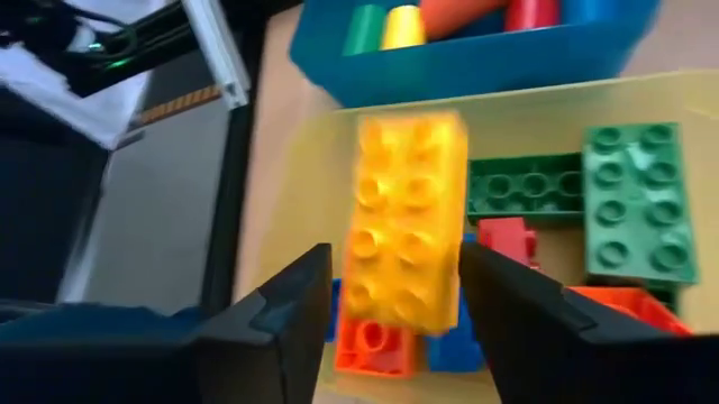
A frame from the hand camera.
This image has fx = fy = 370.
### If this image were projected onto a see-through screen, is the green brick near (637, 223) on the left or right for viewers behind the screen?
Left

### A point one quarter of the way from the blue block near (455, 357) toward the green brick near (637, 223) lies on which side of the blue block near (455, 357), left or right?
Right

